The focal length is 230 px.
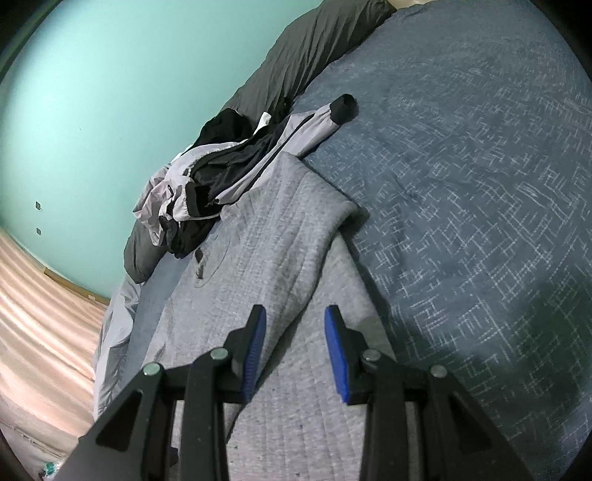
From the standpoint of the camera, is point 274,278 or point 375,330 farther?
point 274,278

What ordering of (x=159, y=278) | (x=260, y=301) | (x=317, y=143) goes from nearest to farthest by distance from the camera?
(x=260, y=301)
(x=317, y=143)
(x=159, y=278)

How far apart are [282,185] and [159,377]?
26.3 cm

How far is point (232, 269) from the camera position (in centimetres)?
32.2

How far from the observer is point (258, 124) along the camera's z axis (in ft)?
2.160

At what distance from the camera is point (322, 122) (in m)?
0.331

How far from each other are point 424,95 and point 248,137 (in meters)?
0.580

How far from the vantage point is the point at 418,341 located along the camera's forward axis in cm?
11.9

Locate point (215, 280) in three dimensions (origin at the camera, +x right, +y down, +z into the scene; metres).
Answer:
(-0.132, 0.044, 0.358)

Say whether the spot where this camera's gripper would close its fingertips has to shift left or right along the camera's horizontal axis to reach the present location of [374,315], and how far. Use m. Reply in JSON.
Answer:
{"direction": "right", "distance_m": 0.051}

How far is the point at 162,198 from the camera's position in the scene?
26.09 inches

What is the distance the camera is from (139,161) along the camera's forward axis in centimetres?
92.0

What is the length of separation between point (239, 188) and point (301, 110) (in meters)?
0.292

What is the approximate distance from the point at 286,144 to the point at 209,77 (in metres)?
0.776

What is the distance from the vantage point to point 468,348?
0.299 feet

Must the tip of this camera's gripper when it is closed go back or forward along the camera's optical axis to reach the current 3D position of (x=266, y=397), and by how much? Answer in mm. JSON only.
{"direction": "forward", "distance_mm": 34}

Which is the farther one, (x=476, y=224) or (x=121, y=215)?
(x=121, y=215)

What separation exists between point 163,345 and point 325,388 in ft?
1.394

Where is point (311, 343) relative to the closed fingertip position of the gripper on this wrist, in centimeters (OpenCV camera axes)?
(1.2, 3.4, 4.2)

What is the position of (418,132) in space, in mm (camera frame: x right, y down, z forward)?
(132, -130, 193)

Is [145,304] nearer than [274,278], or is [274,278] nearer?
[274,278]

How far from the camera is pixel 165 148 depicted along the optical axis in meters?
0.918

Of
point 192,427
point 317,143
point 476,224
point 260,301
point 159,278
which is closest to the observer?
point 192,427

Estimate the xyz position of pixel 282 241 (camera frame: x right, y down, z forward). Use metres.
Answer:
(-0.014, -0.014, 0.250)

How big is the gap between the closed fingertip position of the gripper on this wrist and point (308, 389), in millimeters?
64

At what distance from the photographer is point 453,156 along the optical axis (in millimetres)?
151

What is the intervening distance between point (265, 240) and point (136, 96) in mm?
1127
